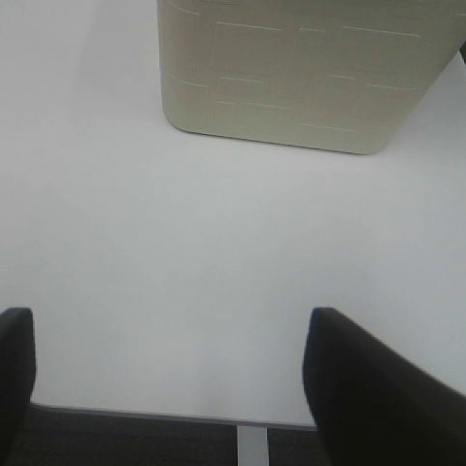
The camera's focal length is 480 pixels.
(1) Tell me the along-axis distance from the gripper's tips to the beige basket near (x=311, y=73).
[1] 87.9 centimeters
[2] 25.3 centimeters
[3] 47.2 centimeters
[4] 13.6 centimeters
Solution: [2]
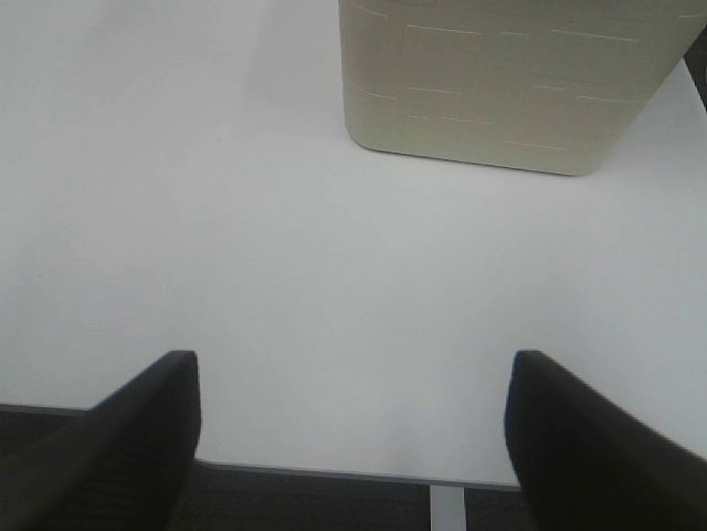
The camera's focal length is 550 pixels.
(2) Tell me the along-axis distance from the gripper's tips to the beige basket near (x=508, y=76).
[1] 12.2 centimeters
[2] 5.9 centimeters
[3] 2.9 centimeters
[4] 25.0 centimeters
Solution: [4]
